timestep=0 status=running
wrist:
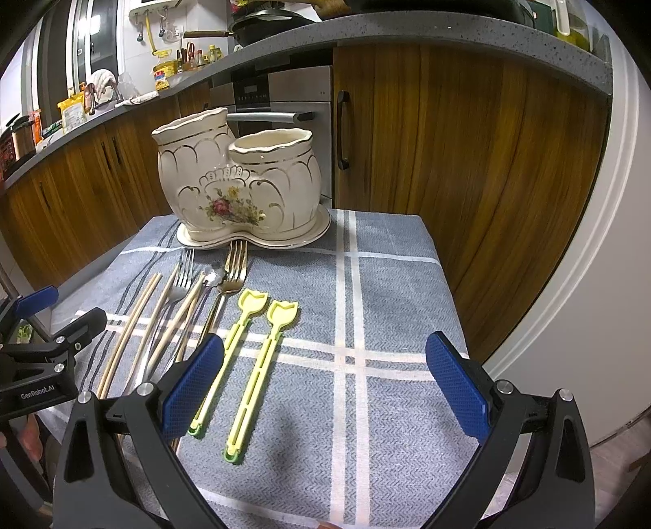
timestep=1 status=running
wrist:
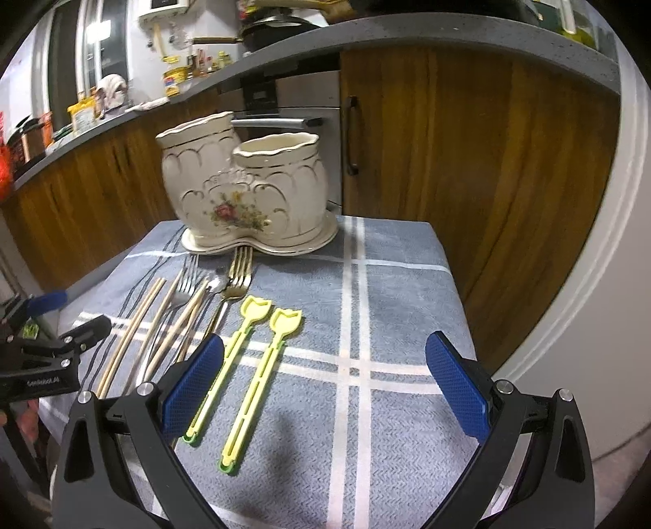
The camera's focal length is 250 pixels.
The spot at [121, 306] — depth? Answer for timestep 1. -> 21.4 cm
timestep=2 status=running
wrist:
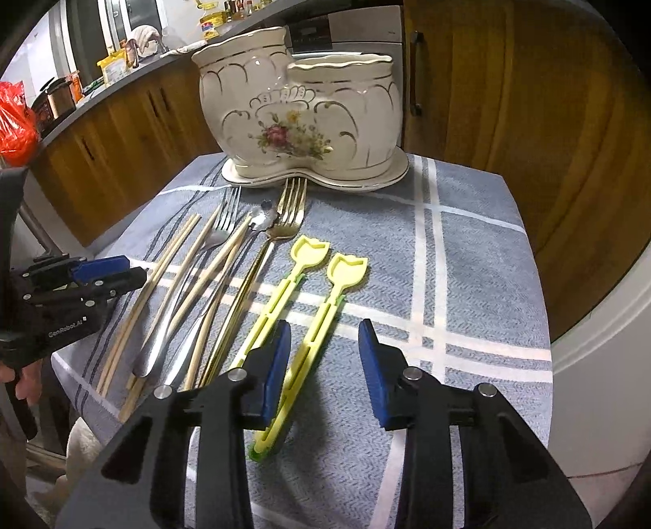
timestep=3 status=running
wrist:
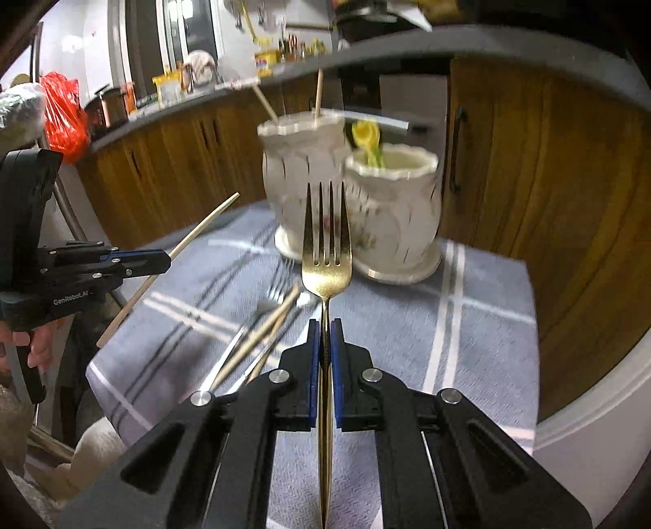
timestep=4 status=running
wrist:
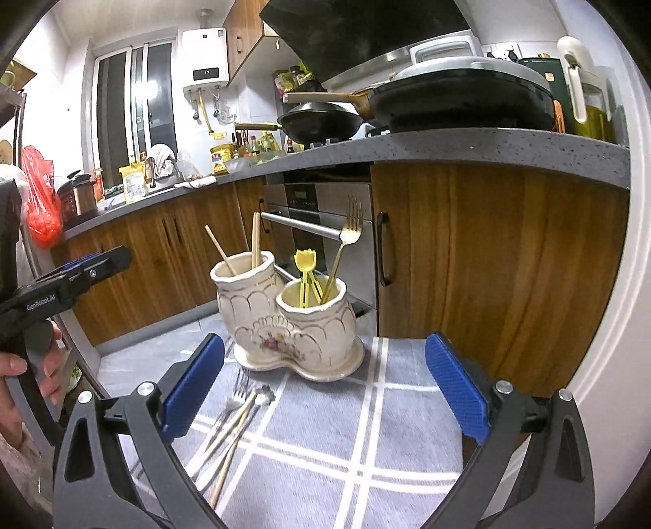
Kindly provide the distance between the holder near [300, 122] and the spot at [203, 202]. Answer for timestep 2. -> 14.1 cm
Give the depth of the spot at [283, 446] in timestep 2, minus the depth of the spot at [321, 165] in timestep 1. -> -11.6 cm
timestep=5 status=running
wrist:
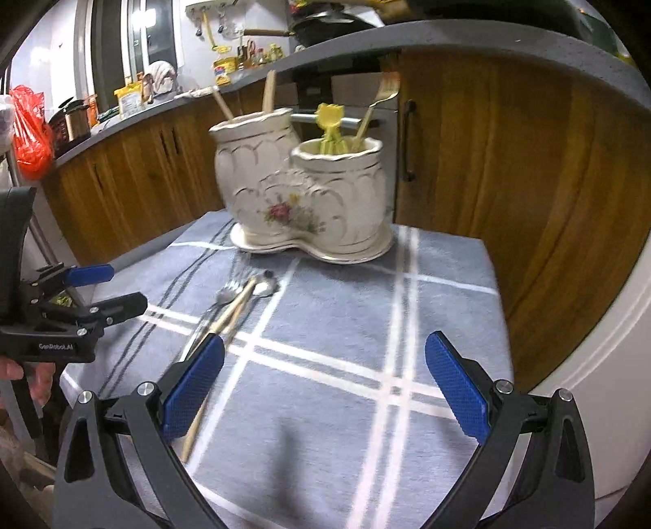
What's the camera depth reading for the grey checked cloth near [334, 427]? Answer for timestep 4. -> 23.5 cm
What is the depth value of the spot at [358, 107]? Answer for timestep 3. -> 55.4 cm
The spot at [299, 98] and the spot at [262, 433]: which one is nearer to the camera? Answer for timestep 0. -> the spot at [262, 433]
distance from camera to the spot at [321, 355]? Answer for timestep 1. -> 17.5 cm
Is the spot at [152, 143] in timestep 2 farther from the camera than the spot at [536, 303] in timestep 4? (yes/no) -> yes
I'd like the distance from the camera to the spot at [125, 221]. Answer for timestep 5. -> 102.4 cm
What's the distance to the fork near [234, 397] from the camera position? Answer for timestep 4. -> 28.5 cm
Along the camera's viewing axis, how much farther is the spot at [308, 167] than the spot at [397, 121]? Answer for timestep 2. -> 4.7 cm
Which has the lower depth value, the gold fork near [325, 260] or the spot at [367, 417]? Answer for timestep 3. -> the spot at [367, 417]
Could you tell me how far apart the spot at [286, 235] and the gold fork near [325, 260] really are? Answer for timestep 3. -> 16.5 cm
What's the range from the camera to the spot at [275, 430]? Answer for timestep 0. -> 13.5 cm
